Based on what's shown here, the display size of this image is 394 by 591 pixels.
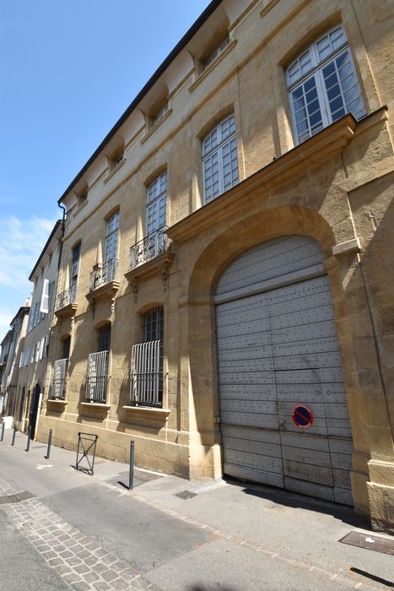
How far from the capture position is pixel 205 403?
665 centimetres

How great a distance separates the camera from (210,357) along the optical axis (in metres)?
6.84

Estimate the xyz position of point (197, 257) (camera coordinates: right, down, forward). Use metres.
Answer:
(0.02, -0.86, 7.14)

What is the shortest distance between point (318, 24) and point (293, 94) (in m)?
1.11

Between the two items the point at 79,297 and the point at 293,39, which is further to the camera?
the point at 79,297

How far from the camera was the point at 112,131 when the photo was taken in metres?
12.0

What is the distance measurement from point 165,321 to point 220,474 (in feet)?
11.2

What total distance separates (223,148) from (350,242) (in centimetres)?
445

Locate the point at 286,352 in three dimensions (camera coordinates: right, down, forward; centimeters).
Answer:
(156, 100, 560)

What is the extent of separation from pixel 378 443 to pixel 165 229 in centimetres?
657

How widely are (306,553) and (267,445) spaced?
2.38 metres

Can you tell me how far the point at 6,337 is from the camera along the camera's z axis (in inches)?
1448

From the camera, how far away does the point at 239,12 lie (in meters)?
7.67

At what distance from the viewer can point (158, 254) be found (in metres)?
8.40

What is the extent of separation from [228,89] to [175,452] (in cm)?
817

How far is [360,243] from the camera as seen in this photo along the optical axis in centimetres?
439

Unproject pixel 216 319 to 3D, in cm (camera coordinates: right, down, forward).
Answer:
(43, 54, 716)

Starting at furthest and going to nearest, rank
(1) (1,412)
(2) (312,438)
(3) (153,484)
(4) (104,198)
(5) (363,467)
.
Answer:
1. (1) (1,412)
2. (4) (104,198)
3. (3) (153,484)
4. (2) (312,438)
5. (5) (363,467)

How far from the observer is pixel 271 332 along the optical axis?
593 cm

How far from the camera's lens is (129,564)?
3.30m

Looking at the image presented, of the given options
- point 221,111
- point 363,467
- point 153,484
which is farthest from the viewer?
point 221,111

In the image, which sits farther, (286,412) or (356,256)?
(286,412)

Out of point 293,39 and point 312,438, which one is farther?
point 293,39
